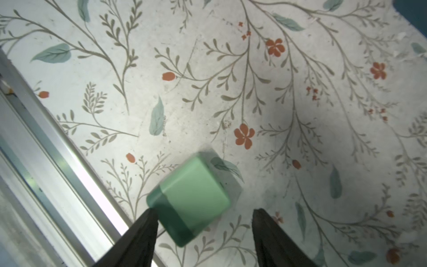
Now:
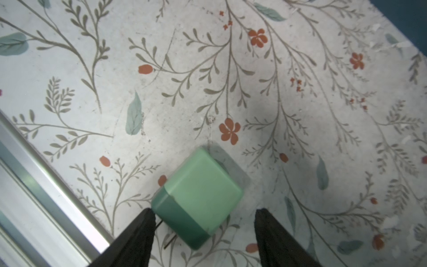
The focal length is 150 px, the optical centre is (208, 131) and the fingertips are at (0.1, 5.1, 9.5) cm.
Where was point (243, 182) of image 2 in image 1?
[254, 185]
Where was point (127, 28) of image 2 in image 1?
[153, 38]
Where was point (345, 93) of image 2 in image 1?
[363, 103]
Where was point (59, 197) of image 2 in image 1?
[92, 186]
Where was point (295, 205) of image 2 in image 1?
[306, 211]
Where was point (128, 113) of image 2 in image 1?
[152, 116]
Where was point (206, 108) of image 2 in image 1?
[222, 113]
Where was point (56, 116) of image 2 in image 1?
[91, 116]
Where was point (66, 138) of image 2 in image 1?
[99, 135]
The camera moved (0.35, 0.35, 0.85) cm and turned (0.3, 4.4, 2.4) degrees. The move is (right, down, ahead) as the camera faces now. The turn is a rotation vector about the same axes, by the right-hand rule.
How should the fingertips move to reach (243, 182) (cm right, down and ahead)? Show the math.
Match in image 1: (254, 185)
Lens distortion: small
Without the rotation = (254, 185) rotated by (-0.3, -4.4, -2.4) degrees = (244, 183)
Shift in x = 244 - 243 = 1 px, too small to triangulate
Estimated depth: about 11.8 cm
Right of the camera: about 2.8 cm
Down from the camera: about 3.7 cm
From the fingertips = (right, down, depth) - fingertips = (2.8, 3.7, 11.8) - (0.1, 5.1, 9.5) = (2.7, -1.4, 2.3) cm
Between the fingers? no
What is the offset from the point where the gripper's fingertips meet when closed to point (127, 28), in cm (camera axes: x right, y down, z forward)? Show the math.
Match in image 1: (153, 38)
Lens distortion: small
Without the rotation = (153, 38) rotated by (-0.3, -4.4, -2.4) degrees = (136, 39)
Shift in y = 39 - 28 = 11 px
Pixels from centre = 39 - 131 = -92 px
Depth = (focal length * move down - pixels from centre * move ahead) / shift = (150 * 0.35 - (-92) * 0.85) / 11 = (52.5 - (-78.2)) / 11 = 130.7 / 11 = 11.9 cm
Right of the camera: about -6.4 cm
Down from the camera: about -7.7 cm
From the fingertips = (right, down, depth) - fingertips = (-6.4, -7.7, 11.9) - (0.1, 5.1, 9.5) = (-6.5, -12.8, 2.4) cm
Between the fingers? no
